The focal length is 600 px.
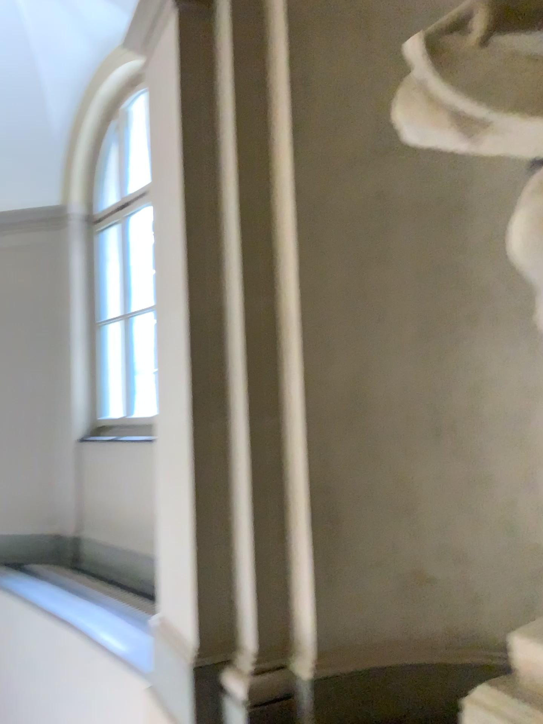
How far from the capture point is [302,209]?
8.06ft

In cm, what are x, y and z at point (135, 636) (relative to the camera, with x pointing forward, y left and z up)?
(337, 76, -154)

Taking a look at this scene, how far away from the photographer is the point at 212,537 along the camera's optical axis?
99.3 inches

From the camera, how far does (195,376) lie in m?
2.55

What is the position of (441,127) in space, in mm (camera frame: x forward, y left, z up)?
(1393, -388, 536)

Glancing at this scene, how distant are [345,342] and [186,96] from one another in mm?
1296

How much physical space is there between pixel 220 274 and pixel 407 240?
2.61 ft

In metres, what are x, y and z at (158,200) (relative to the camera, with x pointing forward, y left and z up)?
(2.66, 0.50, 0.70)

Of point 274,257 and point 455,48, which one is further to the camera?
point 274,257

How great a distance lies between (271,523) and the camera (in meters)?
2.45

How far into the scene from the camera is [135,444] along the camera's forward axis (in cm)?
470

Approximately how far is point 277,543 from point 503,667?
0.96 metres

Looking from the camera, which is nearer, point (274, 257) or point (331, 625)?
point (331, 625)

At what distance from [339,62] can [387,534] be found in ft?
6.42

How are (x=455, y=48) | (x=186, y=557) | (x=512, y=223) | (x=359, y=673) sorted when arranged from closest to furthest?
(x=512, y=223) < (x=455, y=48) < (x=359, y=673) < (x=186, y=557)

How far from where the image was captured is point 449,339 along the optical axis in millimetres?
2441

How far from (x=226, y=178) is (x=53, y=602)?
10.5 ft

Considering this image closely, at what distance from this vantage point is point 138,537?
460 cm

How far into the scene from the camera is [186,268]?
2594 mm

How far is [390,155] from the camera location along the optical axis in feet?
8.36

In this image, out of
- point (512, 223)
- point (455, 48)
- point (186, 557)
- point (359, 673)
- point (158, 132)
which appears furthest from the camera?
point (158, 132)

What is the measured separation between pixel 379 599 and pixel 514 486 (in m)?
0.69
